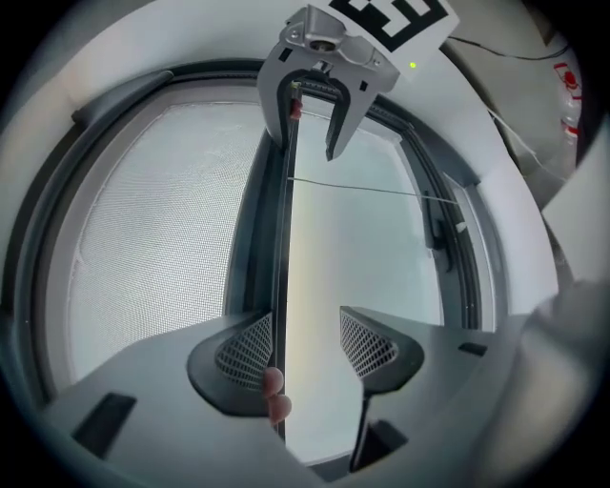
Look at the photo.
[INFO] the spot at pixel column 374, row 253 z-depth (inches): 8.9
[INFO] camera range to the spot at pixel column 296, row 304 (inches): 6.7
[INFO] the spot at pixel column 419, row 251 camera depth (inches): 10.2
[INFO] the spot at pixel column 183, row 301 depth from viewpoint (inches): 5.3
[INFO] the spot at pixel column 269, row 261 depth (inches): 4.5
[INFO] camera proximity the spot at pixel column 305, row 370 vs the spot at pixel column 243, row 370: spot at pixel column 243, row 370
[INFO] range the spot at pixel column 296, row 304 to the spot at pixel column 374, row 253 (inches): 5.8
